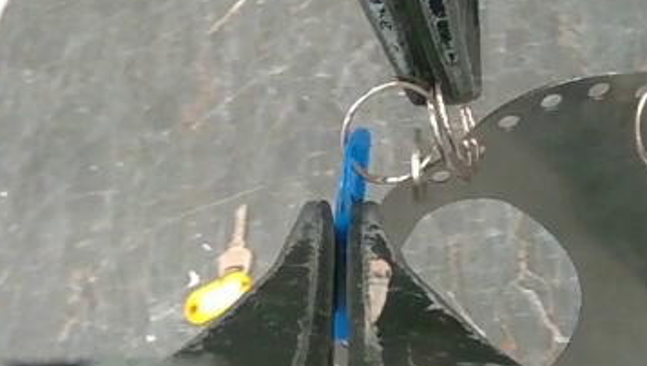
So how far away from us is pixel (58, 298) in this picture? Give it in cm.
approximately 57.7 centimeters

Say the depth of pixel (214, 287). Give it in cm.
approximately 50.9 centimeters

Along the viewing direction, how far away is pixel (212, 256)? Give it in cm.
approximately 52.4 centimeters

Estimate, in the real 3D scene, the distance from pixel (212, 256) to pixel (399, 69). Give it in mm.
approximately 402 millimeters

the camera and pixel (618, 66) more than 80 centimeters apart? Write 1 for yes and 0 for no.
0

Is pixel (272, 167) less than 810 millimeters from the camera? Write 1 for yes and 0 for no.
1

